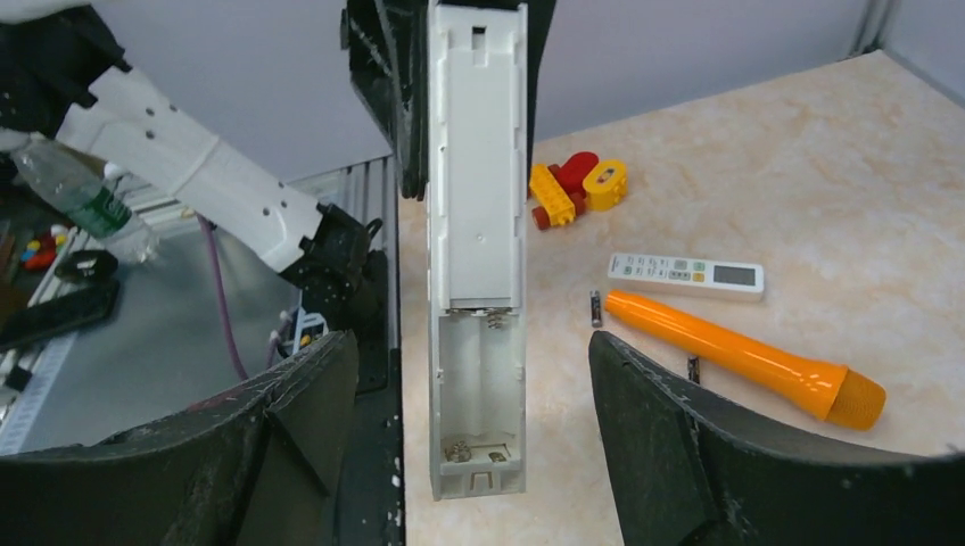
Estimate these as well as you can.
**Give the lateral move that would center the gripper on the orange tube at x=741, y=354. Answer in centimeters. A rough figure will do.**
23 centimetres right

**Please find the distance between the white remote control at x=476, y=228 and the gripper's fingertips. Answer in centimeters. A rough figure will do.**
4 centimetres

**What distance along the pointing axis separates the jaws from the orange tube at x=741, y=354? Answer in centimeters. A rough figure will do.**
14 centimetres

